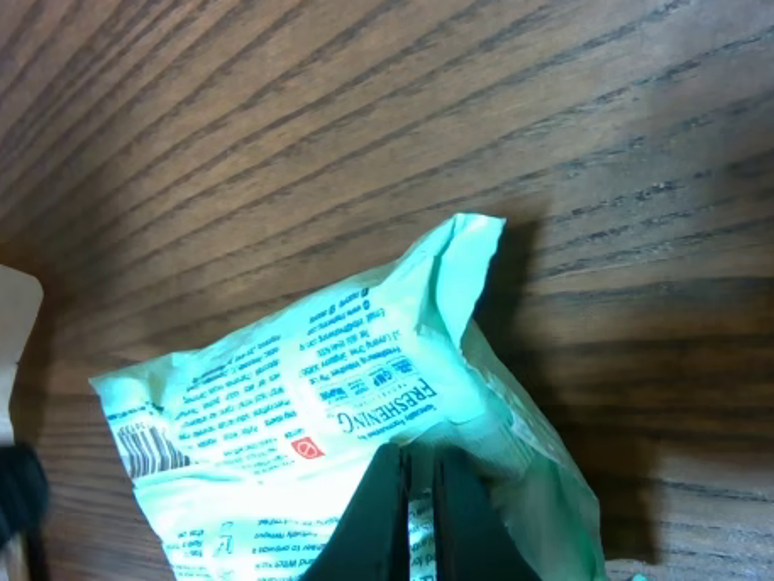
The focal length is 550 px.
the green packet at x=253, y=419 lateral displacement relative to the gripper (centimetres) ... left: 3.5
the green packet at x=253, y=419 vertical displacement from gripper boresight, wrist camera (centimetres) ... up: 0.3
